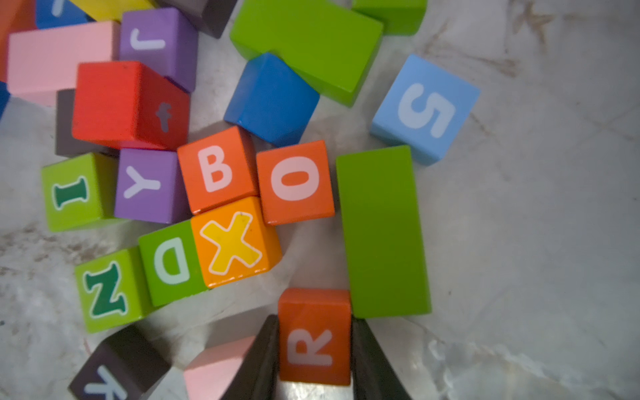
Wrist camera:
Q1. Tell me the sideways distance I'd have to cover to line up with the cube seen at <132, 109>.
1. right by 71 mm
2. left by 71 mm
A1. 2

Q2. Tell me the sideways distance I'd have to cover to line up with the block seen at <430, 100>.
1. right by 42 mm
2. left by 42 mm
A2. 1

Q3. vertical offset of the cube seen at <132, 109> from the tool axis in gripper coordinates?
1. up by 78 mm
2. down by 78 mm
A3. 1

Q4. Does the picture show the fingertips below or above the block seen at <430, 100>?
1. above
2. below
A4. 2

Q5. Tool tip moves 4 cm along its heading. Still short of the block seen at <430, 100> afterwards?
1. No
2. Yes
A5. 1

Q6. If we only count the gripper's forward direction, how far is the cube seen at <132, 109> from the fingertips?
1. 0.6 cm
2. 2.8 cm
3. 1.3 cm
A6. 2

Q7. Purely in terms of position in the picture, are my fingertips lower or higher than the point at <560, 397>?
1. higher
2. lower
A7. 1

